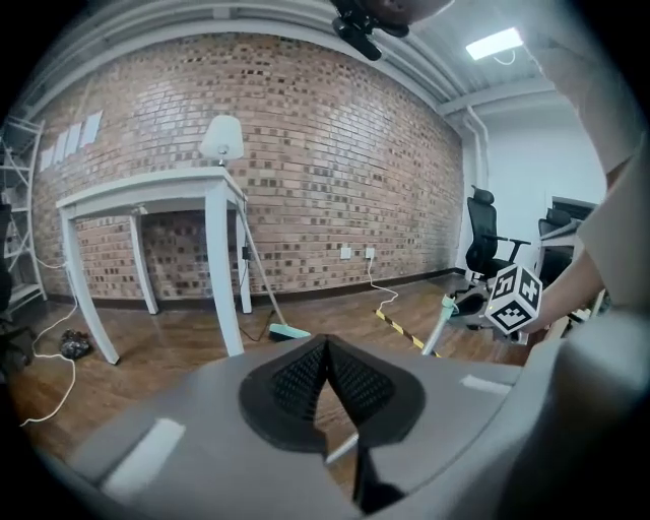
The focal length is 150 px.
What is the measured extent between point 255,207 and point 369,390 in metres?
1.059

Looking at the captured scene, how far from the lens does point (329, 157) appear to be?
1.016 meters

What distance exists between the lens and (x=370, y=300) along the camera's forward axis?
126.8 cm

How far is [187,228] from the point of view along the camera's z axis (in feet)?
2.538

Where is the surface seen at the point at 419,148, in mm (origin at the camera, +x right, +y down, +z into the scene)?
(1090, -1254, 1323)

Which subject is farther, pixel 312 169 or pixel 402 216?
pixel 402 216

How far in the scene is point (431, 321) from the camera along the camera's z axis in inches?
36.60

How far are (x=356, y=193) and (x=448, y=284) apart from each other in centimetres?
166.5

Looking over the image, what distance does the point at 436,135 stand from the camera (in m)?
1.388

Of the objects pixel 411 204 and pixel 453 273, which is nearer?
pixel 411 204

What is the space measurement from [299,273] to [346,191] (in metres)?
0.743

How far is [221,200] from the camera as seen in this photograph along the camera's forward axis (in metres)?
0.373

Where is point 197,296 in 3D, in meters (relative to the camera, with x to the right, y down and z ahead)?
(-0.886, 0.257, 0.882)

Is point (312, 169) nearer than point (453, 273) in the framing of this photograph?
Yes

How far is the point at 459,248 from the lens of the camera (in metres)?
2.066

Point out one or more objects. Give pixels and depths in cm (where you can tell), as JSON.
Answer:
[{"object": "brick wall", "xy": [304, 152], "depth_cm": 94.3}, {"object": "pole", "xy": [340, 449]}]

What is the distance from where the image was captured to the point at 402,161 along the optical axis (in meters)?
1.269

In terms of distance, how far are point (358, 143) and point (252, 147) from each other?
0.824 meters
